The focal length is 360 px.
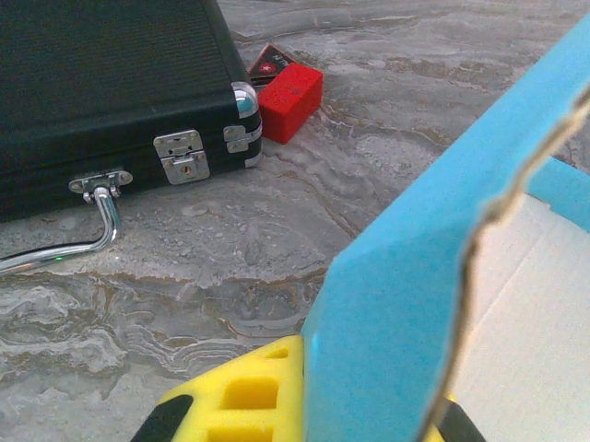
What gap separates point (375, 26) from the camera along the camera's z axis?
0.385m

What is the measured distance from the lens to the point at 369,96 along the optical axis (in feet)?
1.035

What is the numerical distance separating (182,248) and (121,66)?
0.392 ft

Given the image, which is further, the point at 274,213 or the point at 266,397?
the point at 274,213

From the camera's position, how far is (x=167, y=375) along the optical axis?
0.598ft

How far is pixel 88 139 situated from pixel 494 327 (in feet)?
0.807

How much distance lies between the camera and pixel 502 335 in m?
0.194

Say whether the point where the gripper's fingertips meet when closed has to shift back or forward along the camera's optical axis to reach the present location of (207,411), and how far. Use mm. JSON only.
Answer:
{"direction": "back", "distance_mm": 34}

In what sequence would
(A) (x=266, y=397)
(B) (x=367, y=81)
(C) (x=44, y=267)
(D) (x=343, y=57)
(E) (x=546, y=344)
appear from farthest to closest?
1. (D) (x=343, y=57)
2. (B) (x=367, y=81)
3. (C) (x=44, y=267)
4. (E) (x=546, y=344)
5. (A) (x=266, y=397)

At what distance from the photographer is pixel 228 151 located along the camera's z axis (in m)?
0.234

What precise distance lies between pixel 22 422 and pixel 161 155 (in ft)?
0.494

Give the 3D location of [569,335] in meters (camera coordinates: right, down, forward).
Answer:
(0.147, 0.062, 0.195)

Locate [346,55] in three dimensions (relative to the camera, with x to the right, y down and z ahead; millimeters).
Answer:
(46, -162, 351)

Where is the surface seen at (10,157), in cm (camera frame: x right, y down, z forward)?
(-15.4, -3.5, 19.1)

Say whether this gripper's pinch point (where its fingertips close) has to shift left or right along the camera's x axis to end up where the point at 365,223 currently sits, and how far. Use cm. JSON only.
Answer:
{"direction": "right", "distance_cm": 4.2}

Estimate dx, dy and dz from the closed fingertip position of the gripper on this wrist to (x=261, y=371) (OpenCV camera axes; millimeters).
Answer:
(-9, -5, -21)

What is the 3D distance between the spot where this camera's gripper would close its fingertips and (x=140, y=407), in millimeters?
126

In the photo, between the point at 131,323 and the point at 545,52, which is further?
the point at 545,52

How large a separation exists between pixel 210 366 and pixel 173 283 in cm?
5.5

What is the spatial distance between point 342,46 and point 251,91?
19.0cm

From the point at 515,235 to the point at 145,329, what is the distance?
0.224m

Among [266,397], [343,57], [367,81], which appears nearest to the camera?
[266,397]

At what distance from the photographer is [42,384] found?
0.179m

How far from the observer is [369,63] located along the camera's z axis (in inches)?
13.53

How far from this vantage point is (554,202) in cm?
22.9

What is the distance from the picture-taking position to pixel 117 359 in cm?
18.6
